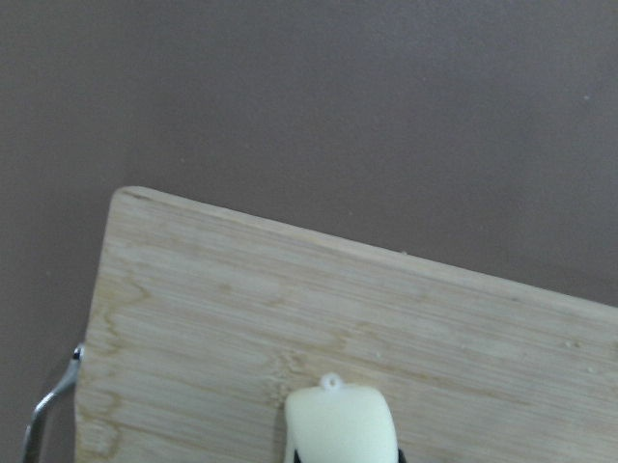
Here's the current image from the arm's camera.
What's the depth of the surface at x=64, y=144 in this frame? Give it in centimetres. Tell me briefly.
The estimated depth of the surface at x=64, y=144 from the camera is 17.1cm.

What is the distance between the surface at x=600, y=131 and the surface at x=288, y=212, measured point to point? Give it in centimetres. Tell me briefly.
Taking depth into account, the surface at x=600, y=131 and the surface at x=288, y=212 are 11.9cm apart.

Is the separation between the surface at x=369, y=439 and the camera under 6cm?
No.

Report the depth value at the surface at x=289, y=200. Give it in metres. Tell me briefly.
The camera is separated from the surface at x=289, y=200 by 0.170m.

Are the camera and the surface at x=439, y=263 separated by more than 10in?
No.

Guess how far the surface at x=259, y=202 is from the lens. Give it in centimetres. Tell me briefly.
The depth of the surface at x=259, y=202 is 17.0cm.

